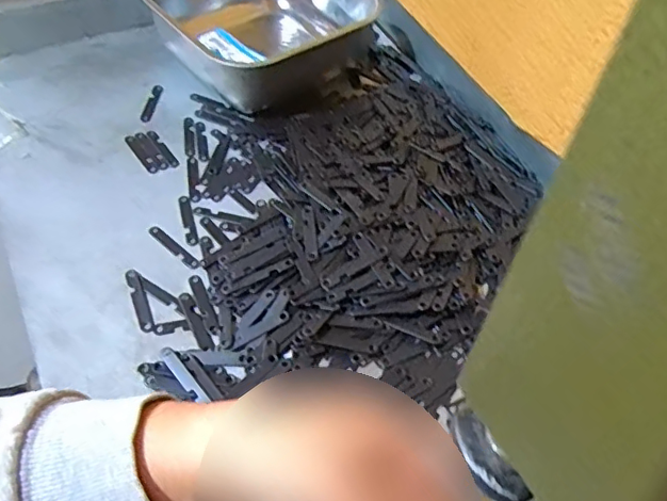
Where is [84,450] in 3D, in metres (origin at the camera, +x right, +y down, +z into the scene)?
(-0.110, 0.088, 0.256)

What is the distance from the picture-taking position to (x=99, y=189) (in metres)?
0.471

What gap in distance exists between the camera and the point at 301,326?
1.255ft

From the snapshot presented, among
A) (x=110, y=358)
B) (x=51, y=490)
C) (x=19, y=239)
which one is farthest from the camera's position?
(x=19, y=239)

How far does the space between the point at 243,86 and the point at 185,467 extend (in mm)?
342

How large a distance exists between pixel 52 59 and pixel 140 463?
0.457 m

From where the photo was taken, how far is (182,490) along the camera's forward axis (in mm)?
258

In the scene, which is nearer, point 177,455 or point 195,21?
point 177,455

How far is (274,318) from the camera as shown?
0.384m

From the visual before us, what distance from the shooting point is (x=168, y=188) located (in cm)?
47.3

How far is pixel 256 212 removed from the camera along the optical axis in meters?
0.454

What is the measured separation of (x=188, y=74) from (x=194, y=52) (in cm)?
2.2

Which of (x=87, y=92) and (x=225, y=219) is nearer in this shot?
(x=225, y=219)

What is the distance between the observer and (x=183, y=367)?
0.367m

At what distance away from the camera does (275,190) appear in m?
0.466

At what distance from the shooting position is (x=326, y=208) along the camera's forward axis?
441 mm

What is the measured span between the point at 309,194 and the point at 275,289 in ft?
0.293

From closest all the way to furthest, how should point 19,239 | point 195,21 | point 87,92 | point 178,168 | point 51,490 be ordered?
point 51,490
point 19,239
point 178,168
point 87,92
point 195,21

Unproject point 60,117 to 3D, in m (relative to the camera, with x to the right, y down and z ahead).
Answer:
(-0.237, -0.113, 0.524)

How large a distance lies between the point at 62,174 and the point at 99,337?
16.9cm

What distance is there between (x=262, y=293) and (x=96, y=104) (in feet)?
0.855

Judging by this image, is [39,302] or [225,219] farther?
[225,219]

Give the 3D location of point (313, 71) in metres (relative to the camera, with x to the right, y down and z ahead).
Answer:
(-0.018, -0.152, 0.525)
